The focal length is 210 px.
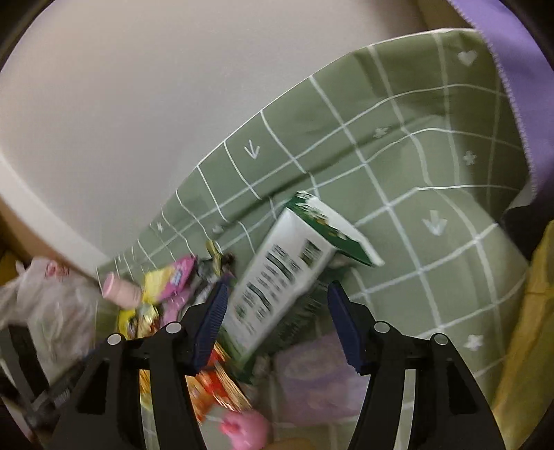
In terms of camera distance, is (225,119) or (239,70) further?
(225,119)

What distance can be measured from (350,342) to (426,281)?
8.6cm

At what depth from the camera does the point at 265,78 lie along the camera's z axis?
159mm

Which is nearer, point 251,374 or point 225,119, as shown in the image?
point 251,374

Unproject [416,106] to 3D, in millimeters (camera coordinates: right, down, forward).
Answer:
(112, -102, 123)

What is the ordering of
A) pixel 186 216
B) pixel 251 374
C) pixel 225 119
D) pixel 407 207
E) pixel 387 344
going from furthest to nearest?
pixel 186 216 → pixel 225 119 → pixel 251 374 → pixel 407 207 → pixel 387 344

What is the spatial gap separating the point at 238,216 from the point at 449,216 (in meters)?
0.188

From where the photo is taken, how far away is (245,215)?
0.218 meters

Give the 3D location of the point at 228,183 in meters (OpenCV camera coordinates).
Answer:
(-0.046, -0.046, 0.197)

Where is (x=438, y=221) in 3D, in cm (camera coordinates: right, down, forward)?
(10.5, -0.7, 11.0)

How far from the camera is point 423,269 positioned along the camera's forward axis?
12.0cm

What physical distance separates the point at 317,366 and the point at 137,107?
0.974ft

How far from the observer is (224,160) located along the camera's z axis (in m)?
0.185

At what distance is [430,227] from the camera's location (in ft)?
0.373

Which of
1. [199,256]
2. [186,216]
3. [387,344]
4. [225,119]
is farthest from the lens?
[199,256]

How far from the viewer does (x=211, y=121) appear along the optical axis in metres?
0.188

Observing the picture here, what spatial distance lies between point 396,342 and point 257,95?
0.691ft

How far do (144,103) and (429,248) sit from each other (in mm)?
282

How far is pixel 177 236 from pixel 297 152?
20.2 cm

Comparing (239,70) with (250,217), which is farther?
(250,217)

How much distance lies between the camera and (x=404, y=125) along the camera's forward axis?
0.446 feet

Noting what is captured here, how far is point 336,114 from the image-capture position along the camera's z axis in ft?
0.447

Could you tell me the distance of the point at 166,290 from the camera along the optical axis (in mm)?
256
